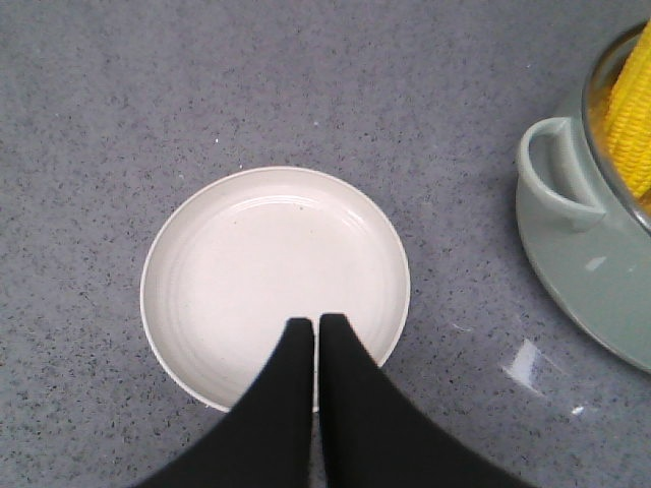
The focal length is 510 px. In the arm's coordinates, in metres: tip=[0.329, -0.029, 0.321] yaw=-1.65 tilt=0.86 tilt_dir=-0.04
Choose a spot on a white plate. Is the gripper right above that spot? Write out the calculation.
White plate: at (202, 273)
Where the gripper would land: (317, 442)
Error right in the picture ≈ -0.087 m
Error up in the picture ≈ 0.118 m
Picture right, in the arm's axes = (cos(yaw), sin(yaw)) = (cos(-1.65), sin(-1.65)) = (-0.079, -0.997)
Picture up, in the arm's axes = (-sin(yaw), cos(yaw)) = (0.997, -0.079)
Move = error right · picture right + error up · picture up = -0.087 · (-0.079, -0.997) + 0.118 · (0.997, -0.079) = (0.125, 0.077) m
Goal = tip + move = (0.329, -0.029) + (0.125, 0.077) = (0.454, 0.048) m
Length of the move = √(0.125² + 0.077²) = 0.147 m
Lined up (within 0.02 m)? 0.147 ≥ 0.02, so no
